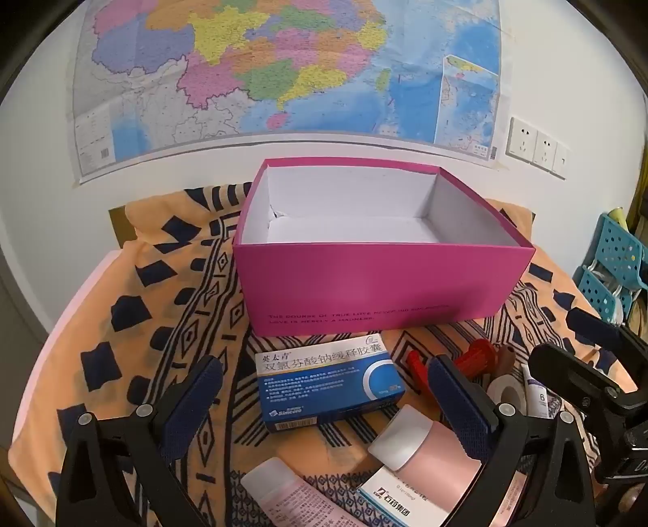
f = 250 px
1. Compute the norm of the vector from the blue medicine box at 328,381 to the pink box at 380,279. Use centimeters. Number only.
8.9
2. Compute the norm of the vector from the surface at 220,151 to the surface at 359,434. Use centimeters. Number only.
45.1
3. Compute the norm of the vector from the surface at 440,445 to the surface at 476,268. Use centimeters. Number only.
15.5
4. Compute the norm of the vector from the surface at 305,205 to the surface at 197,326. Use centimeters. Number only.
25.6
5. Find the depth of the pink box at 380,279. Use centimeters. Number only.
19.5
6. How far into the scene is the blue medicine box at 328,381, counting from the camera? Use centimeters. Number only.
17.6
